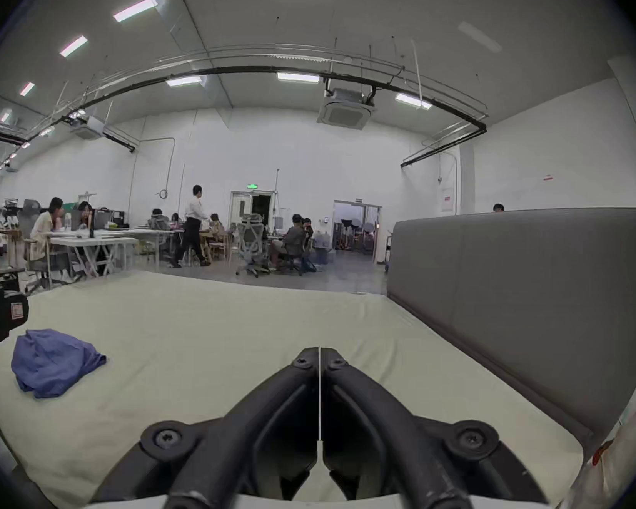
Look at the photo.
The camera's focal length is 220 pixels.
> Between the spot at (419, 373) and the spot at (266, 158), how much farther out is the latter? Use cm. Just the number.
636.1
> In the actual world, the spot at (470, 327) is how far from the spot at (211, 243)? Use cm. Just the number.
556.8
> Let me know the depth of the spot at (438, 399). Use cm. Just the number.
41.1
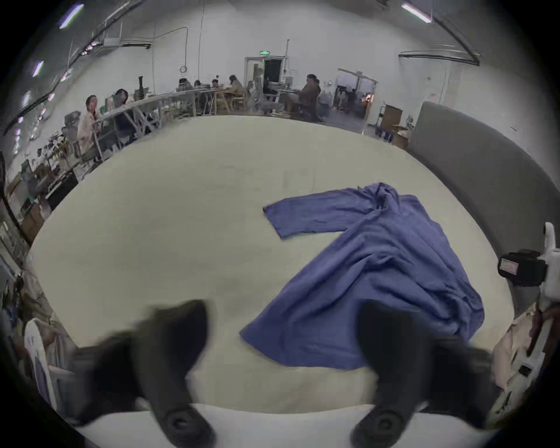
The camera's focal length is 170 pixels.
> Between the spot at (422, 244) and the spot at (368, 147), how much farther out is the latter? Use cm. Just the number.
55.9
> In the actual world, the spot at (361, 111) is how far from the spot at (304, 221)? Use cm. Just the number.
785.5
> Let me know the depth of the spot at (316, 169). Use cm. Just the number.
49.0
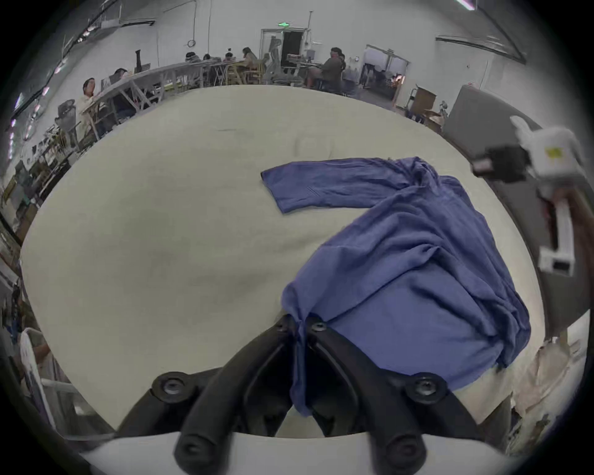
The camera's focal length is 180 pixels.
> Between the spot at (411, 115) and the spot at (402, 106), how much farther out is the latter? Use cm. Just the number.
108.7
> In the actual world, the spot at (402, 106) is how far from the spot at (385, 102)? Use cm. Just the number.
91.1
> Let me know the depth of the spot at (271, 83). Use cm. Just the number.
240.7
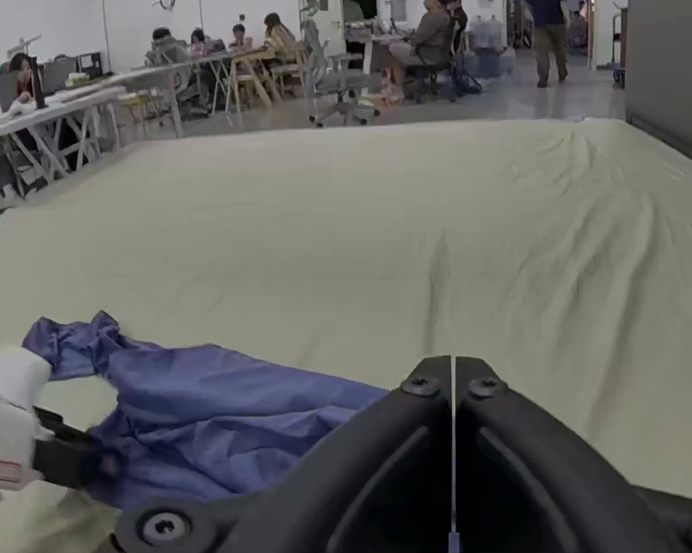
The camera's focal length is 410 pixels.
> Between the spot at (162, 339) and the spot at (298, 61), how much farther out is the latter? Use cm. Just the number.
467.7
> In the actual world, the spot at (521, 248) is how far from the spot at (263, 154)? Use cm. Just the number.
87.9
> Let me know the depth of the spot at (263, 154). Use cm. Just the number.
120.9
